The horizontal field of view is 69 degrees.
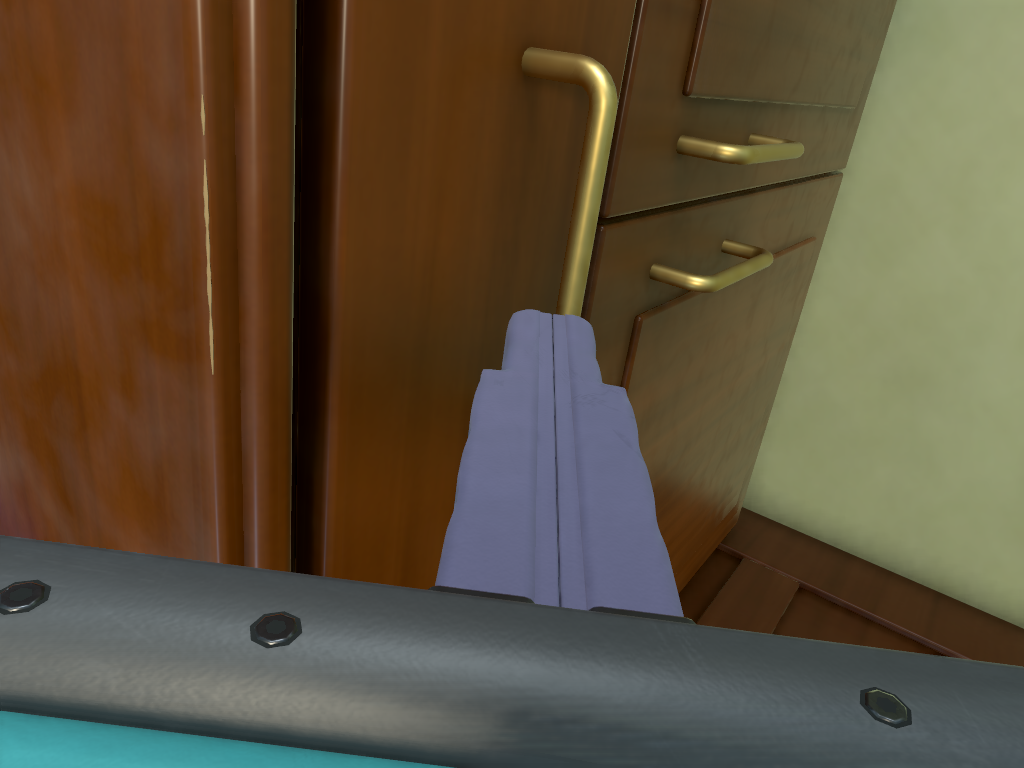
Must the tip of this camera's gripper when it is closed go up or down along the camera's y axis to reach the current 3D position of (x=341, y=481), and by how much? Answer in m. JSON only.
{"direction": "down", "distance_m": 0.044}

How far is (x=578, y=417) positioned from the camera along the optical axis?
144mm

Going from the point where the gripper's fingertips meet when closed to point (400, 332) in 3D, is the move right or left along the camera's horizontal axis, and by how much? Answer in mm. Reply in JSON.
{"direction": "left", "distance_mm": 50}

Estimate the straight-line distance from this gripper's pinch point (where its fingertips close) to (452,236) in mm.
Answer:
88

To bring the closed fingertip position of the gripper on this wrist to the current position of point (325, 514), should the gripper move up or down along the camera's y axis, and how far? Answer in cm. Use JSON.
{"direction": "down", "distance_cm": 5.6}

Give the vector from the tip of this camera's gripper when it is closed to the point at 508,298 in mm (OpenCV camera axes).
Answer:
(-11, -28, 115)

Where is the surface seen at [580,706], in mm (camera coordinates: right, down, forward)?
(6, 29, 67)

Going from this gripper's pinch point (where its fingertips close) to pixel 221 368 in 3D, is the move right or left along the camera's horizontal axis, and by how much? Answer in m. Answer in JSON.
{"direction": "left", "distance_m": 0.089}

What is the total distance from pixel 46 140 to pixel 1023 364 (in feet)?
2.92

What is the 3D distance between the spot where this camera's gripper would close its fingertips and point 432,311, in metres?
0.09

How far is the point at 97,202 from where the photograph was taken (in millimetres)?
213

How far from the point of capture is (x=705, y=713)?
68 millimetres

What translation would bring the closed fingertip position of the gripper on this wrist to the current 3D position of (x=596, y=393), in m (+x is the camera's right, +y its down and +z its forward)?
(0.008, 0.011, -0.052)

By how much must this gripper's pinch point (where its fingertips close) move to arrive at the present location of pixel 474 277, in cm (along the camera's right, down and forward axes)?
(-2.4, -3.4, 8.8)

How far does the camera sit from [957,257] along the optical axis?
0.80 metres

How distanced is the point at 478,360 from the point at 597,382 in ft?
0.53

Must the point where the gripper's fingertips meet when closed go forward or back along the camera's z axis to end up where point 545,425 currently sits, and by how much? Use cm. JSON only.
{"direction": "back", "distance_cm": 6.7}

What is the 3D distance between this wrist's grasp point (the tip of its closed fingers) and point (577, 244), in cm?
8.8

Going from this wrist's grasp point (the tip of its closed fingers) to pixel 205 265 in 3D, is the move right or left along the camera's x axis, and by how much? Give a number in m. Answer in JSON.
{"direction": "left", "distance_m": 0.088}

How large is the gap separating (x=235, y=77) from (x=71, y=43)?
0.189ft
